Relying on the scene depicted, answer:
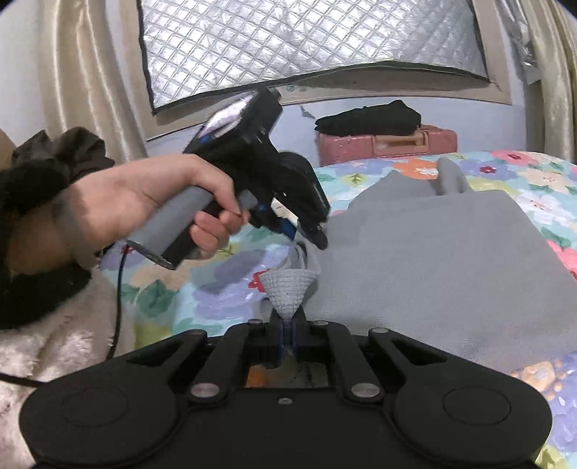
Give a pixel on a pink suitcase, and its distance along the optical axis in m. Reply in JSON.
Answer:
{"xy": [387, 143], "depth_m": 0.708}

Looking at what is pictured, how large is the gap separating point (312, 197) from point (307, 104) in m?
0.808

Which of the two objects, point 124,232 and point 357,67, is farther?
point 357,67

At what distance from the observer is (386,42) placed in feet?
2.376

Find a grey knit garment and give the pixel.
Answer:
(428,260)

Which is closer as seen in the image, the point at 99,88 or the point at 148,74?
the point at 99,88

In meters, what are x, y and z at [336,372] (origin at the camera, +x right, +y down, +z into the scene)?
(0.013, 0.036, 0.064)

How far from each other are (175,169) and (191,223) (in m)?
0.043

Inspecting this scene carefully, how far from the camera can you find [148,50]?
2.551 feet

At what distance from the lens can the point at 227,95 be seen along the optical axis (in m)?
0.907

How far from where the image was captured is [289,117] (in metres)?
0.946

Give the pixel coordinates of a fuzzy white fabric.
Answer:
[52,333]

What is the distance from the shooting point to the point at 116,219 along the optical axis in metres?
0.165

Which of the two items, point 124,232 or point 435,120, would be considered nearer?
point 124,232

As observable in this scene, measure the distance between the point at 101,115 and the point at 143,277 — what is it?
0.775 metres

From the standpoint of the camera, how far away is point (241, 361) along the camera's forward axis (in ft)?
0.235

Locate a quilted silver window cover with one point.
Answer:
(307, 41)

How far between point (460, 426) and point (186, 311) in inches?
11.25

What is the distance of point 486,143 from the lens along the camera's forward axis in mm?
961

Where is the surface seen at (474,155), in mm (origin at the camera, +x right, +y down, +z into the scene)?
(519, -229, 605)

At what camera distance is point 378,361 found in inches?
2.97
